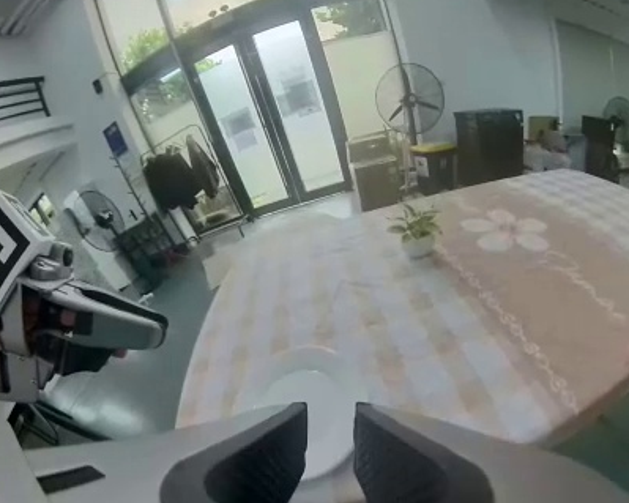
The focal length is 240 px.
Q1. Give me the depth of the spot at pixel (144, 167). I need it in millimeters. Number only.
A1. 2607

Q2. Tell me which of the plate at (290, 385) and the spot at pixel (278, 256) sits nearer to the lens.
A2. plate at (290, 385)

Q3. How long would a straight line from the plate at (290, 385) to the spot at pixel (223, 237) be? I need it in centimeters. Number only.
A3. 317.3

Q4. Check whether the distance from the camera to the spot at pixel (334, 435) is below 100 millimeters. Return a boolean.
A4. False

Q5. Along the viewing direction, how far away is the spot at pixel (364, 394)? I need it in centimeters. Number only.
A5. 20.6

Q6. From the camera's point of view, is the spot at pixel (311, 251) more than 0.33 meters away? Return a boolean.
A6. True

